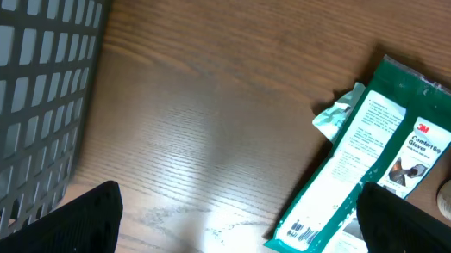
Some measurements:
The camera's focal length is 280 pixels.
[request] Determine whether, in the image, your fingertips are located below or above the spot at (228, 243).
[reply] In the image, the fingertips are above the spot at (228, 243).
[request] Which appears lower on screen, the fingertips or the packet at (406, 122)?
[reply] In the frame, the fingertips appear lower than the packet at (406, 122).
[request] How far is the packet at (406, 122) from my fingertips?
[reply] Distance from the claw tips to the packet at (406, 122) is estimated at 12.6 inches.
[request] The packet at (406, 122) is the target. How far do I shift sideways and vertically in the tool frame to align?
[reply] In gripper coordinates, pointing the fingers straight at the packet at (406, 122) calls for a shift of 8.2 inches right and 4.1 inches down.
